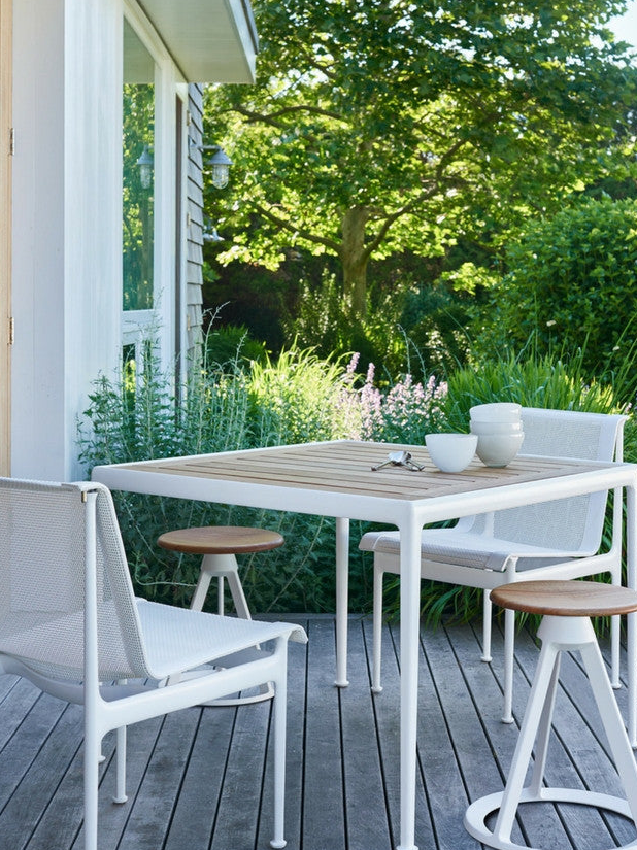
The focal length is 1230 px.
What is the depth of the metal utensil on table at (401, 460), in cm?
327.3
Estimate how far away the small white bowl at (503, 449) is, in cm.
318.6
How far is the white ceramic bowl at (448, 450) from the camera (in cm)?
305.5
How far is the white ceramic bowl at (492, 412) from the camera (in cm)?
319.7
